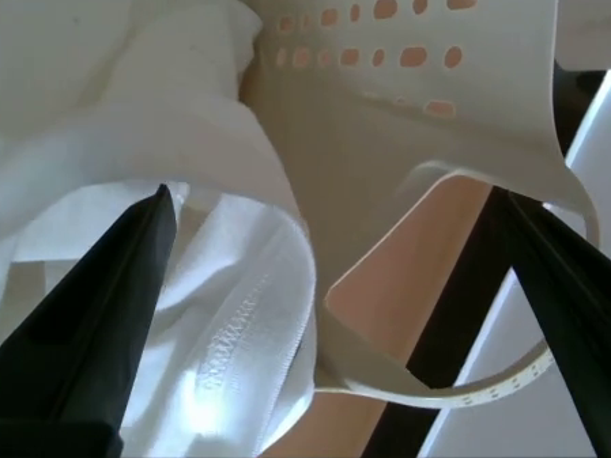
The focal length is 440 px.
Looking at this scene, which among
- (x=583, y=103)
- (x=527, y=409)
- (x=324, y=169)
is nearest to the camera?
(x=324, y=169)

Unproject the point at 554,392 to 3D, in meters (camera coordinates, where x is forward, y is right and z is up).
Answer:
(0.593, 0.331, -0.217)

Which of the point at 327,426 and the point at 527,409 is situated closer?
the point at 527,409

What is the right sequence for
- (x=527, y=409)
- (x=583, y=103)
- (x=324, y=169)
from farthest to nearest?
(x=583, y=103) → (x=527, y=409) → (x=324, y=169)

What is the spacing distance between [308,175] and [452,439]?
56.8 centimetres

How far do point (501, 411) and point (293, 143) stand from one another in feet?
1.74

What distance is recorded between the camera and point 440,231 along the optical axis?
718 millimetres

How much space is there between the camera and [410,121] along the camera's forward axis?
0.29m

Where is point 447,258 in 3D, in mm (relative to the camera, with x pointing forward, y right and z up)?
(740, 234, -49)

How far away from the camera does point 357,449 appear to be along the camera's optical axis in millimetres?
765

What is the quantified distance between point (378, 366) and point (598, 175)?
622 mm

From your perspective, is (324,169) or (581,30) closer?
(324,169)

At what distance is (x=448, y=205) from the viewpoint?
70.9cm

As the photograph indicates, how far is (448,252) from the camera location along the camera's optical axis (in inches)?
29.04

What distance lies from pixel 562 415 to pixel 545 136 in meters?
0.50

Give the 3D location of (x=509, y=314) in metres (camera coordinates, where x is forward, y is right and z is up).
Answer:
(0.675, 0.308, -0.129)

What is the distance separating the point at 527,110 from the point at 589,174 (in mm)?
517

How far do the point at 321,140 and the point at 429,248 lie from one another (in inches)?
17.54

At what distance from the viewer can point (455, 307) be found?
753mm

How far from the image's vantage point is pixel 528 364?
0.17m

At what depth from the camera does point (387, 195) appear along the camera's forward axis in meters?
0.27

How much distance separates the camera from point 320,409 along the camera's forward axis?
687mm
